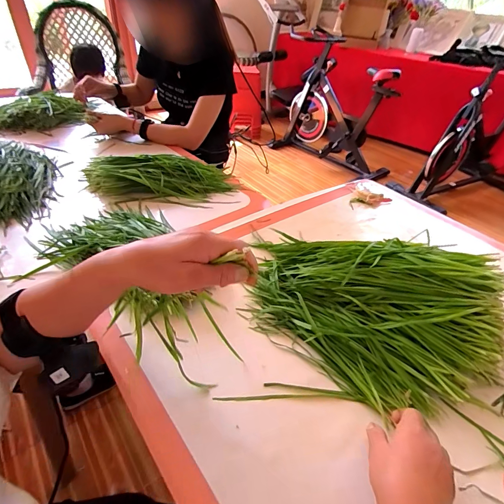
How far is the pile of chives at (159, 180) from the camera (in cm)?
80.3
